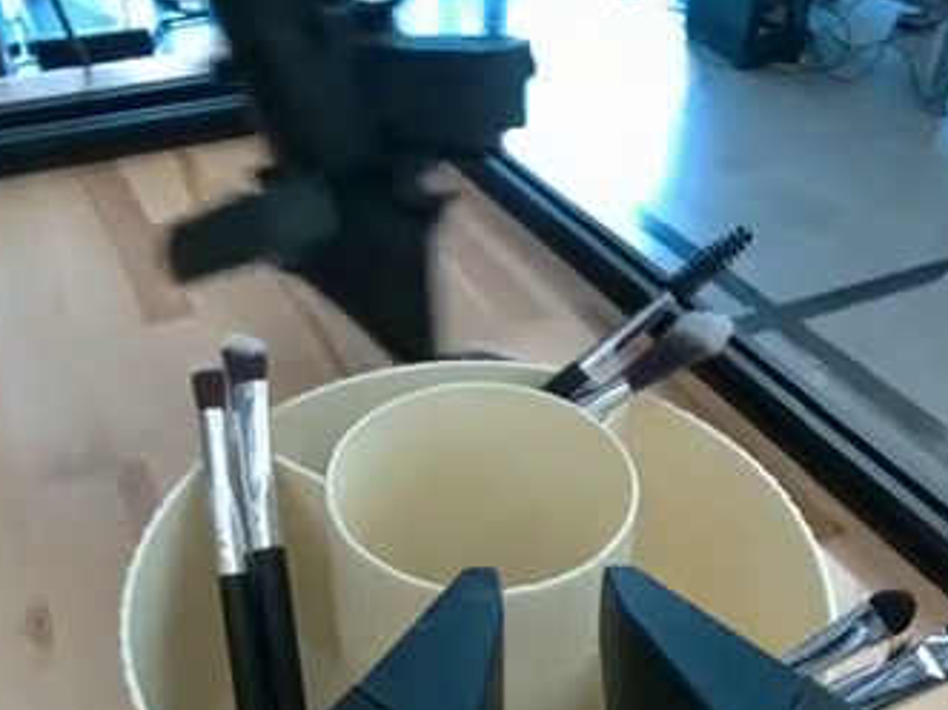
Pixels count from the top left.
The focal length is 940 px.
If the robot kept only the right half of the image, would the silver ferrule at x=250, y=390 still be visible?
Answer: no
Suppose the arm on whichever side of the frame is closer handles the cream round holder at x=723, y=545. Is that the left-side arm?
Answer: no
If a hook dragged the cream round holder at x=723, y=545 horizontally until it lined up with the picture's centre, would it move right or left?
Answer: left
